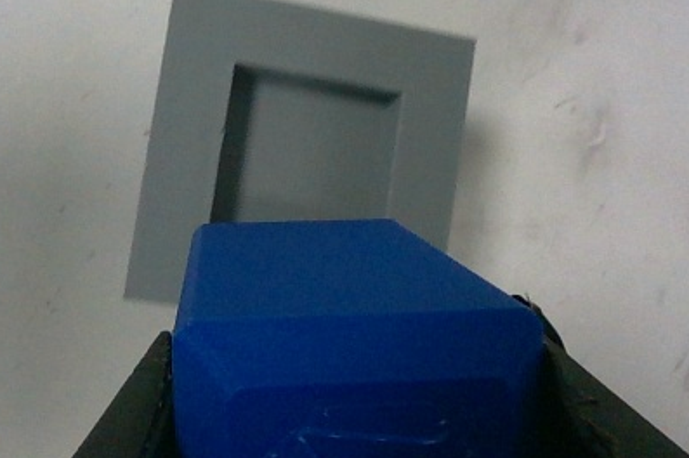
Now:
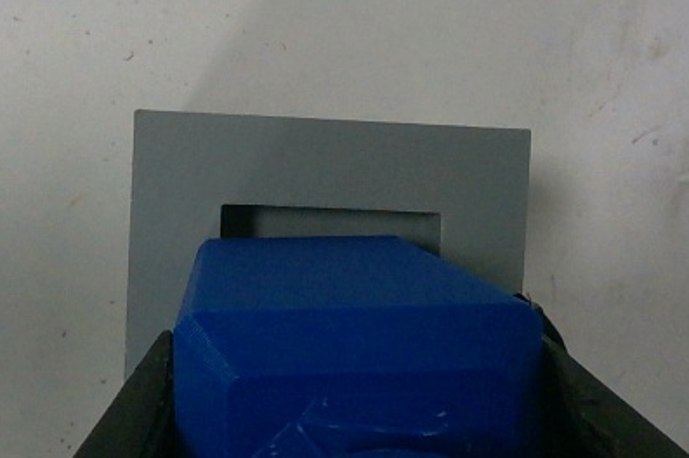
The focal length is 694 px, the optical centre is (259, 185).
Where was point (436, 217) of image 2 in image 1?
[398, 97]
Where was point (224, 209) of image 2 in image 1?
[235, 67]
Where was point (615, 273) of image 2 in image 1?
[532, 214]
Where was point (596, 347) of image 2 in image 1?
[512, 275]
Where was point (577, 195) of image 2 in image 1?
[507, 144]
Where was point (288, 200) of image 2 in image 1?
[287, 64]
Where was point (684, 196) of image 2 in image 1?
[592, 158]
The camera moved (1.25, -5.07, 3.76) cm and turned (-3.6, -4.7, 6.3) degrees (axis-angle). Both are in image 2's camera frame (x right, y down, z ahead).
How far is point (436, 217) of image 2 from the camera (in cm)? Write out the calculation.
Same point in image 1: (398, 97)
Lens distortion: small
Corrected for the turn = (398, 97) rotated by (3.6, 4.7, -6.3) degrees = (447, 32)
Parallax in y = 32 - 217 = -185 px
Pixels from centre = 32 - 185 = -153 px
Depth = (focal length × move down - pixels from centre × move ahead) / parallax = (694 × (-5.07) - (-153) × 3.76) / (-185) = (-3518.58 - (-575.28)) / (-185) = -2943.3 / (-185) = 15.9 cm
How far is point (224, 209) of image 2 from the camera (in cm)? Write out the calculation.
Same point in image 1: (235, 67)
Lens distortion: small
Corrected for the turn = (235, 67) rotated by (3.6, 4.7, -6.3) degrees = (277, 22)
Parallax in y = 22 - 209 = -187 px
Pixels from centre = 22 - 185 = -163 px
Depth = (focal length × move down - pixels from centre × move ahead) / parallax = (694 × (-5.07) - (-163) × 3.76) / (-187) = (-3518.58 - (-612.88)) / (-187) = -2905.7 / (-187) = 15.5 cm
